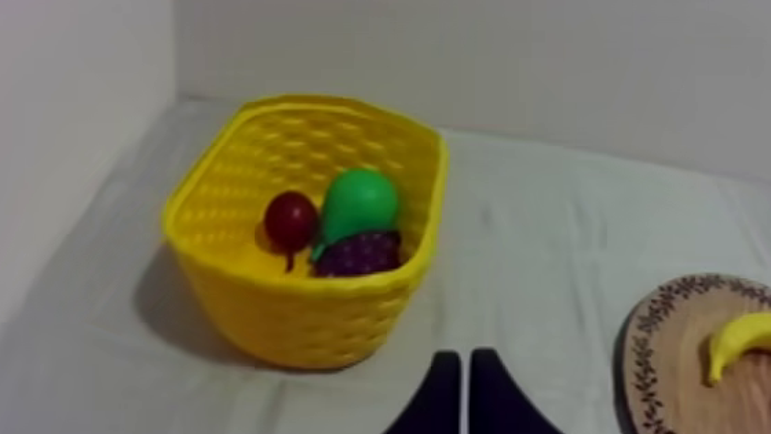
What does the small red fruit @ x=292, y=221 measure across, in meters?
Best guess: 0.048 m.
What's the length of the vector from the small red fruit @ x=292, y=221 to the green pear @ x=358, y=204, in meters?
Roughly 0.056 m.
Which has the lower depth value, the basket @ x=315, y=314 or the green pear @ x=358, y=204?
The basket is nearer.
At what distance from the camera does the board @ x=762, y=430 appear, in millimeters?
Close to 363 mm.
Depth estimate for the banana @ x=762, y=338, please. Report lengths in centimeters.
Close to 41.9 cm.
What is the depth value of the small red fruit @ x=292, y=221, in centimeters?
Depth: 42.2 cm.
